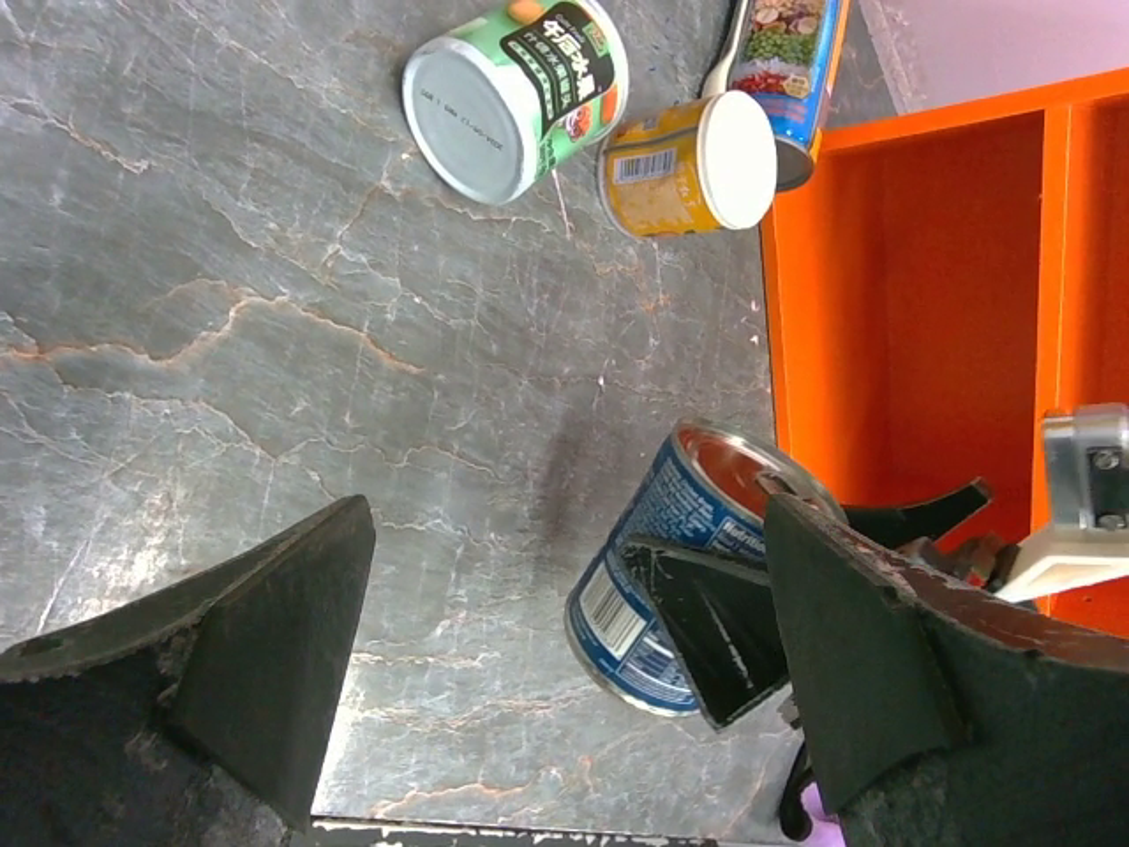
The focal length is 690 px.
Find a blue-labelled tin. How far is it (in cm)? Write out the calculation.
Location: (785, 66)
Edges: (730, 76), (828, 98)
Size in pixels = √((828 - 730)² + (98 - 76)²) = 100 px
Real size ≈ 6.2 cm
Distance from the camera = focal length · real size / size in pixels = 690 · 6.2 / 100 = 42.8 cm
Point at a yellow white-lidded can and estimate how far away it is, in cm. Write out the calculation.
Location: (692, 168)
Edges: (598, 172), (775, 157)
Size in pixels = √((775 - 598)² + (172 - 157)²) = 178 px
Real size ≈ 9.4 cm
Distance from the camera = focal length · real size / size in pixels = 690 · 9.4 / 178 = 36.4 cm
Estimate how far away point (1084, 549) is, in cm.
21.1
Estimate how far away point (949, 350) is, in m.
0.655
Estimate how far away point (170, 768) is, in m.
0.076
